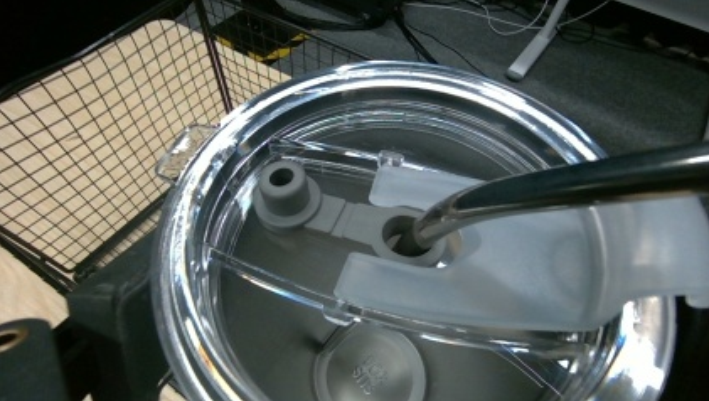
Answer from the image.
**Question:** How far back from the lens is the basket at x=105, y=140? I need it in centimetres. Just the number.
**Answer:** 39.0

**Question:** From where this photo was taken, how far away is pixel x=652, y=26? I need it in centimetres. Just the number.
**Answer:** 172.3

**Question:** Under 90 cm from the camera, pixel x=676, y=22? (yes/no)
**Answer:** no

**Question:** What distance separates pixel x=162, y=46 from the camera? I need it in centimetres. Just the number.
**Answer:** 48.9

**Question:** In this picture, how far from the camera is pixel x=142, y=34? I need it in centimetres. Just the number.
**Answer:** 50.2

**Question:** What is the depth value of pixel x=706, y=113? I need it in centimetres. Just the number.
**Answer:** 150.8

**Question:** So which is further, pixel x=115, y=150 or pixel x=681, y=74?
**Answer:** pixel x=681, y=74

